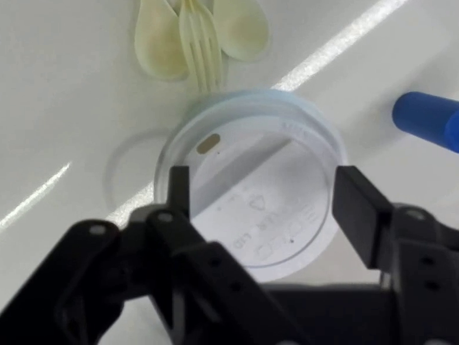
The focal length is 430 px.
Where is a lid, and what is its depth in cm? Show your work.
Location: (258, 144)
Edges: (189, 118), (335, 231)
Apparent size = √((335 − 189)² + (231 − 118)²) = 185 px
True size ≈ 7.9 cm
Depth = focal length × true size ÷ apparent size = 430 × 7.9 ÷ 185 = 18.4 cm
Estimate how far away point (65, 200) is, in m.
0.311
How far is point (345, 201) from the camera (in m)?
0.155
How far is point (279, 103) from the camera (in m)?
0.179
